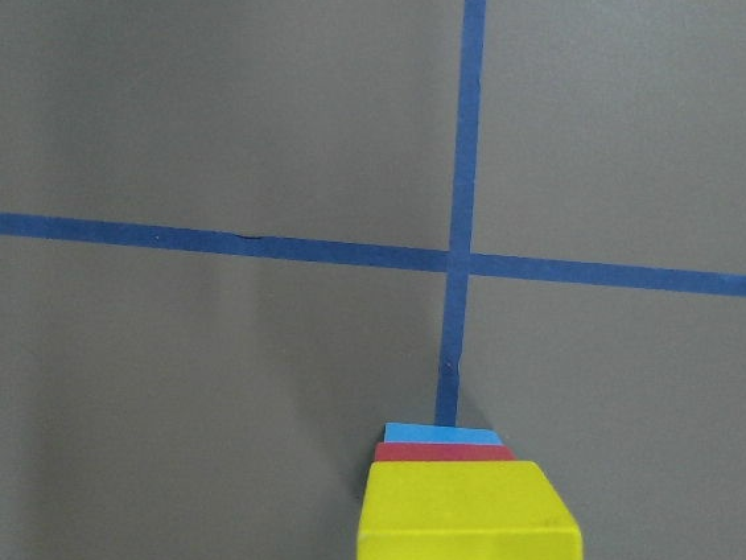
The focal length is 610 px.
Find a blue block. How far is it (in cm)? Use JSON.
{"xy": [444, 433], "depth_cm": 27.2}
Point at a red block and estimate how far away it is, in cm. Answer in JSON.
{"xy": [394, 451], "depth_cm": 22.1}
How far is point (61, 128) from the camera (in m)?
0.278
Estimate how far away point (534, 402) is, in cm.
28.3
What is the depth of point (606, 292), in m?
0.284
